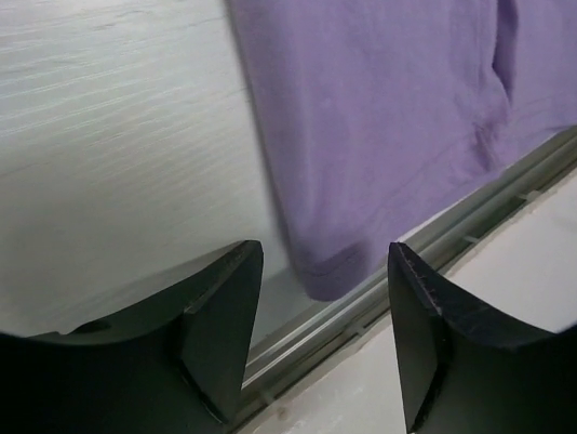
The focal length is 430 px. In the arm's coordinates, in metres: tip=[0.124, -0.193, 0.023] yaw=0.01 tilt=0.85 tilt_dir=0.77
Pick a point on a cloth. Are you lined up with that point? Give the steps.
Cloth: pixel (408, 63)
Where the gripper would land, going straight down: (305, 241)
Gap right in the image ≈ 0.053 m
Gap up in the image ≈ 0.061 m
Image right, in the arm's axes = (cos(yaw), sin(yaw)) = (cos(0.01), sin(0.01)) = (1.000, 0.010)
Image up, in the arm's axes = (-sin(yaw), cos(yaw)) = (-0.010, 1.000)
Move = gap right · image right + gap up · image up = 0.053 · (1.000, 0.010) + 0.061 · (-0.010, 1.000) = (0.052, 0.062) m
New position = tip + move = (0.124, -0.193) + (0.052, 0.062) = (0.176, -0.131) m
Length of the move = √(0.052² + 0.062²) = 0.081 m
Lined up (within 0.02 m)? 0.081 ≥ 0.02, so no
